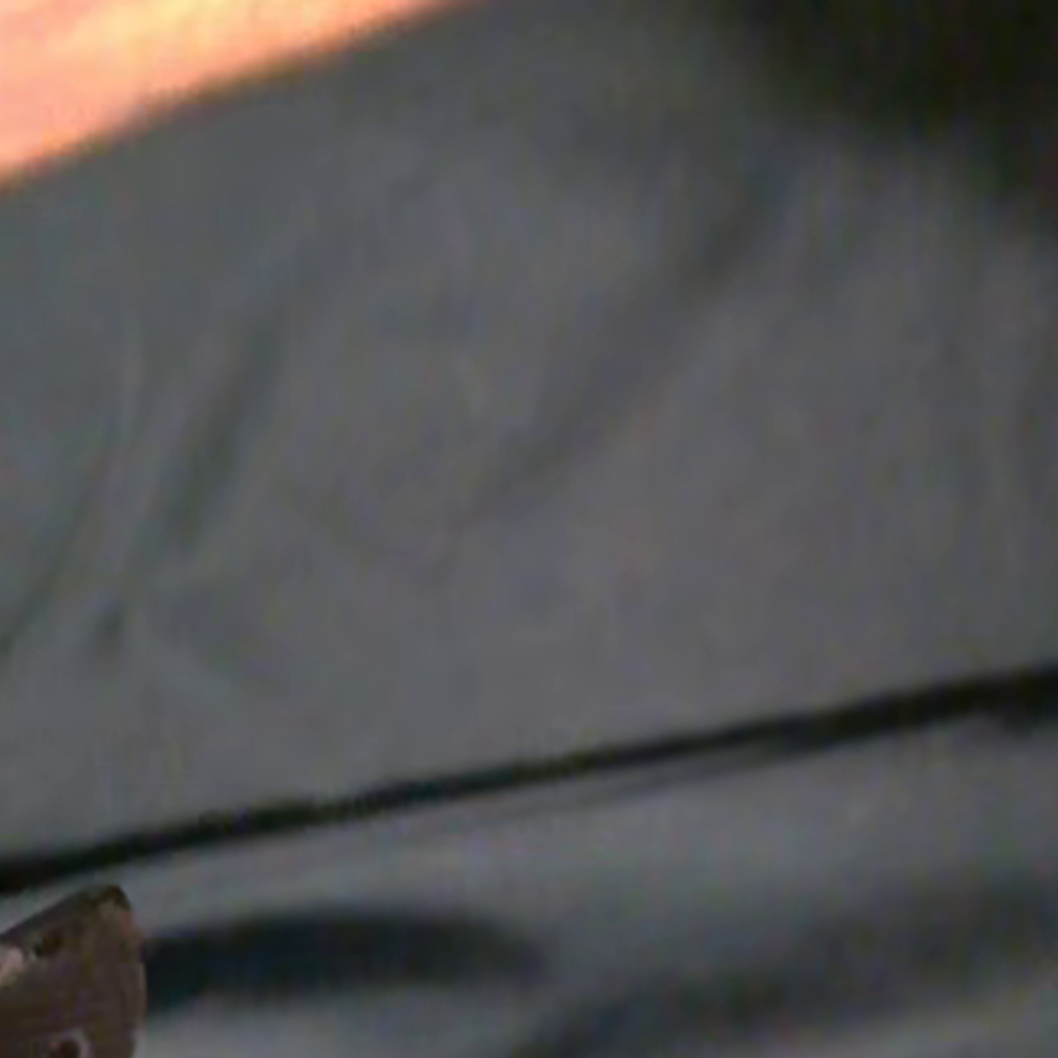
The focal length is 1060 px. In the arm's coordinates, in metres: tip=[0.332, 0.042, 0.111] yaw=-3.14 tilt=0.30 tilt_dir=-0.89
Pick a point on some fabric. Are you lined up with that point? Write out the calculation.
Fabric: at (610, 515)
Spot straight below the gripper: (724, 639)
Error right in the picture ≈ -0.023 m
Error up in the picture ≈ 0.024 m
Picture right, in the arm's axes = (cos(yaw), sin(yaw)) = (cos(-3.14), sin(-3.14)) = (-1.000, -0.002)
Picture up, in the arm's axes = (-sin(yaw), cos(yaw)) = (0.002, -1.000)
Move = error right · picture right + error up · picture up = -0.023 · (-1.000, -0.002) + 0.024 · (0.002, -1.000) = (0.023, -0.024) m
New position = tip + move = (0.332, 0.042) + (0.023, -0.024) = (0.355, 0.018) m
Length of the move = √(0.023² + (-0.024)²) = 0.033 m
Lined up (within 0.02 m)? 0.033 ≥ 0.02, so no
